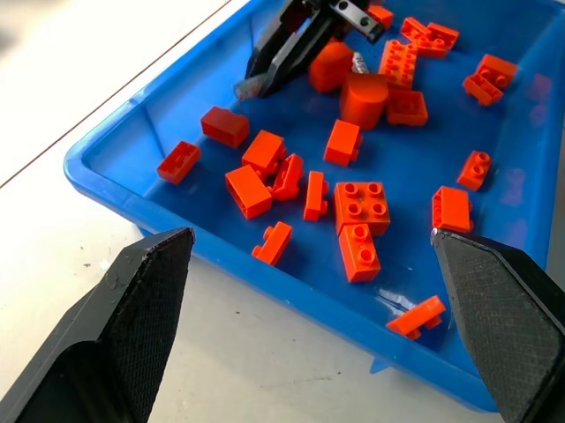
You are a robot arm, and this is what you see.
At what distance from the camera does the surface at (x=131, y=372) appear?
That's 6.4 centimetres.
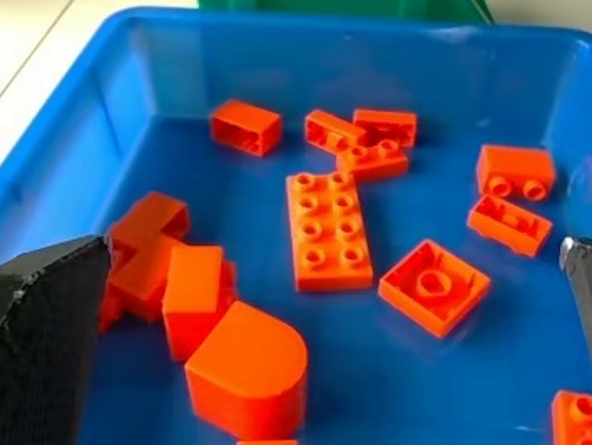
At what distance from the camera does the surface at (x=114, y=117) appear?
That's 30.2 centimetres.
